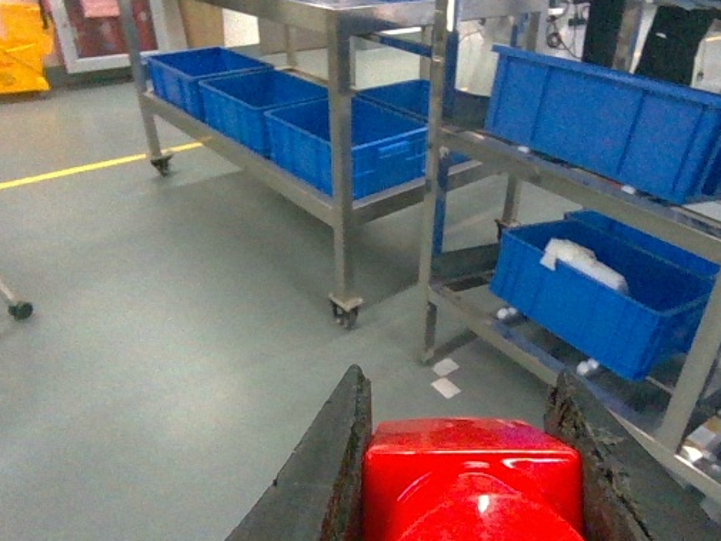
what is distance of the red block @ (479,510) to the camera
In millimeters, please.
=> 70
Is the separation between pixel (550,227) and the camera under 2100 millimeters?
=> Yes
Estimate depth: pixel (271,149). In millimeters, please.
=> 1804
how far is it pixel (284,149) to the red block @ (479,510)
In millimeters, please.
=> 1715
